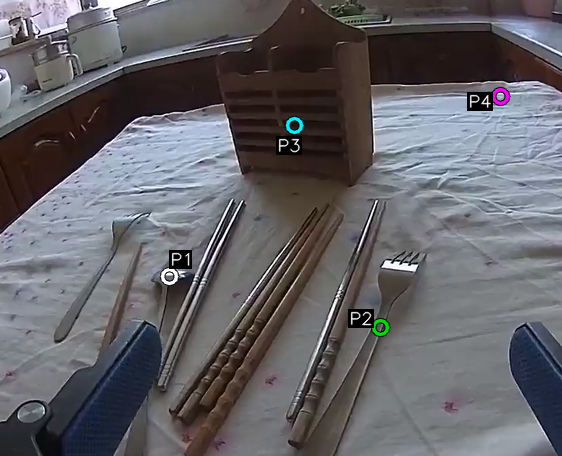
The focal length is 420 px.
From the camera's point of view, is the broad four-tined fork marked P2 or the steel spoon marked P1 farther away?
The steel spoon.
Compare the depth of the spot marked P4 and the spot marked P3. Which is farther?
The spot marked P4.
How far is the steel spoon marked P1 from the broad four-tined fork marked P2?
0.163 m.
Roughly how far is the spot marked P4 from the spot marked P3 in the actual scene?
0.381 m.
